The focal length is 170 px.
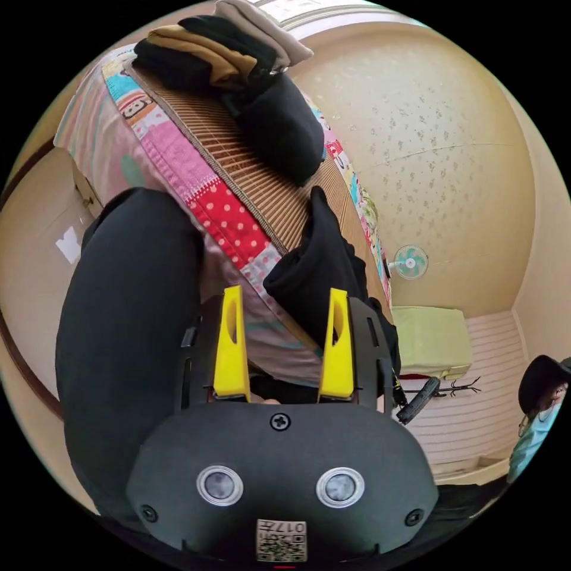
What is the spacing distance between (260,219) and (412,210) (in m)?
1.626

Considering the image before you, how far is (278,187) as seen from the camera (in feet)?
0.805

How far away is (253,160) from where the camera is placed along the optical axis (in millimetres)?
215

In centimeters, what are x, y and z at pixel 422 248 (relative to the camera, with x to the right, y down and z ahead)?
(134.0, -43.1, 132.9)

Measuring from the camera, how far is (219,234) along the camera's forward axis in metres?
0.175

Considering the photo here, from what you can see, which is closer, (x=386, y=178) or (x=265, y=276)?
(x=265, y=276)

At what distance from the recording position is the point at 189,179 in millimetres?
141

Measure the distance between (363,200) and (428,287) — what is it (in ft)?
4.374

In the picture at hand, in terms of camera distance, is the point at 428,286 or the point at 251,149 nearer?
the point at 251,149

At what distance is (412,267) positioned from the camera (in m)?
1.264

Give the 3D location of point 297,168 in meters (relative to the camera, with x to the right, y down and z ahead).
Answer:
(0.014, -0.201, 0.231)

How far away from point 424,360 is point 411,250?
47.33 inches

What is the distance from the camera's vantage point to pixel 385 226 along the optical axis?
136.8 centimetres

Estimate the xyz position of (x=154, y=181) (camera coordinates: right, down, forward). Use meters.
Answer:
(-0.155, -0.127, 0.130)

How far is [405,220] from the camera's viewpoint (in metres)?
1.251

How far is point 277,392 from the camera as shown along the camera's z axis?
1.783 feet

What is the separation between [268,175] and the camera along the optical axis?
0.770ft

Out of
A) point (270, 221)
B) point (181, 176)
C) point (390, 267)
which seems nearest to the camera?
point (181, 176)

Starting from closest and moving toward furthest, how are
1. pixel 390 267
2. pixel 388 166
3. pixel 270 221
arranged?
pixel 270 221, pixel 388 166, pixel 390 267

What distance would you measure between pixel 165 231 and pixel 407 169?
1667mm

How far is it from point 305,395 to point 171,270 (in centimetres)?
55.5

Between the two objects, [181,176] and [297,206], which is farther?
[297,206]
